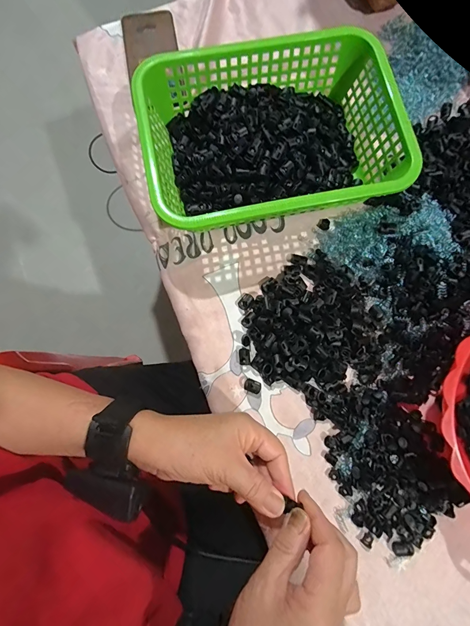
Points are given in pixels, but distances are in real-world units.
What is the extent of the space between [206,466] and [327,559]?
4.24 inches

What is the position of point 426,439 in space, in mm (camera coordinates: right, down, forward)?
(215, 142, 355)

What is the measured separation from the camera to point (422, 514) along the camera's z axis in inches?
13.33

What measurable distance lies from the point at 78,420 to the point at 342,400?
27.0 centimetres

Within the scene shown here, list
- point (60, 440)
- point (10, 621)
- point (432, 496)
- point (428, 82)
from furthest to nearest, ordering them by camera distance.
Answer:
point (428, 82) → point (432, 496) → point (60, 440) → point (10, 621)

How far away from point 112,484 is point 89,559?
0.209 ft

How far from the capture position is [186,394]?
38.6 cm

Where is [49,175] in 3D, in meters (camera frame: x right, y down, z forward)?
(-0.534, -0.394, 0.907)

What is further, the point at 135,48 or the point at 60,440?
the point at 135,48

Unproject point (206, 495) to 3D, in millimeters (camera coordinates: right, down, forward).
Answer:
(-35, 230, 397)

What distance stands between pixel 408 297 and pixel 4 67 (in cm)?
129.6

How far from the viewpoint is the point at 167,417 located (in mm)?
275

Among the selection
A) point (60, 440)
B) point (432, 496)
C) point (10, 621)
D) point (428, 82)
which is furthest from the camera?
point (428, 82)

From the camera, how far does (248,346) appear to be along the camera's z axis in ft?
1.242

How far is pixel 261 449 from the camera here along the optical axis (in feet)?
0.912

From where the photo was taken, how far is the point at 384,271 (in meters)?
0.385

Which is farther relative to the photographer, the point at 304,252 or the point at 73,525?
the point at 304,252

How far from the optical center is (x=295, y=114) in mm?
395

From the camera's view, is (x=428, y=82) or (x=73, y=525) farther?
(x=428, y=82)

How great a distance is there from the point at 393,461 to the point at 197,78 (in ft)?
1.657

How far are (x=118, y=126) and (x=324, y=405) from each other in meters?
0.456

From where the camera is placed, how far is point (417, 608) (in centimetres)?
33.2

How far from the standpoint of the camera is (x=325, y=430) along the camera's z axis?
0.364 meters
